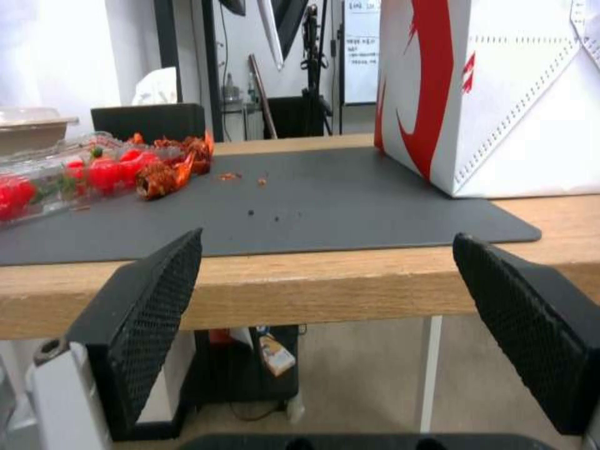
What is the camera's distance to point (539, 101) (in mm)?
251

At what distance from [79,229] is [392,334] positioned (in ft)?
4.620

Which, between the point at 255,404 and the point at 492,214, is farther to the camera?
the point at 255,404

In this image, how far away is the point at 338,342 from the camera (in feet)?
4.631

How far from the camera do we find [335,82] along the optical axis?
8.246 feet

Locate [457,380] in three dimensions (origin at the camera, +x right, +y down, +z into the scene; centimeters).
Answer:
(62.3, 46.1, 121.1)

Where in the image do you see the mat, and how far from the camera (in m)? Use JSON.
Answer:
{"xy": [312, 206], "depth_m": 0.275}

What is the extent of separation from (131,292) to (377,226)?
176 millimetres

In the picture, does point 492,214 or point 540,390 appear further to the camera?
point 492,214

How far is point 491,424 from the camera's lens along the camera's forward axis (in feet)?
3.460

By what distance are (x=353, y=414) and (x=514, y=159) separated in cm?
100.0

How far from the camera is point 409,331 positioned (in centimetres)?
147.5

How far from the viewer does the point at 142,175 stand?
31.2 centimetres

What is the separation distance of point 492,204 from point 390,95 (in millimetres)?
186

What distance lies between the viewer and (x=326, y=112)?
204.1 centimetres

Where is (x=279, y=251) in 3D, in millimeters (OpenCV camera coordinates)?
(-14, 12, 197)

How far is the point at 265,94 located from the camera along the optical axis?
8.487 ft

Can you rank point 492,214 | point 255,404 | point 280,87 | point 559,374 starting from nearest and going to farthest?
point 559,374, point 492,214, point 255,404, point 280,87
